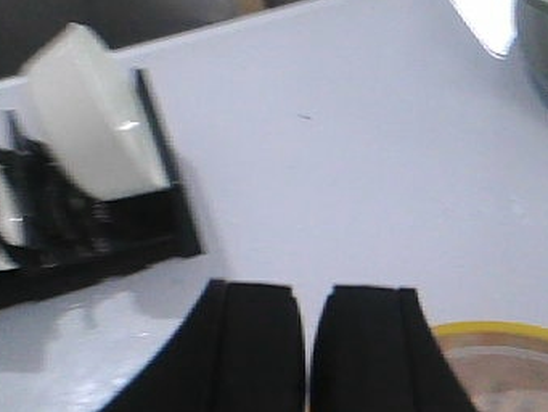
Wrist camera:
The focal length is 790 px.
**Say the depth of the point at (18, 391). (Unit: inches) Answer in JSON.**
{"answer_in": 20.5}

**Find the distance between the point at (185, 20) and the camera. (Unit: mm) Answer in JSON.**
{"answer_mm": 745}

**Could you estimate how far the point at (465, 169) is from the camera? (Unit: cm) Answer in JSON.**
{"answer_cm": 60.5}

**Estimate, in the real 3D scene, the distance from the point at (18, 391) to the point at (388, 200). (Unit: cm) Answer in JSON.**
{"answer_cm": 28.6}

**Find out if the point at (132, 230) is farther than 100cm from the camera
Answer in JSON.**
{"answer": false}

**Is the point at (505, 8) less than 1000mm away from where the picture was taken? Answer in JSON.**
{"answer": true}

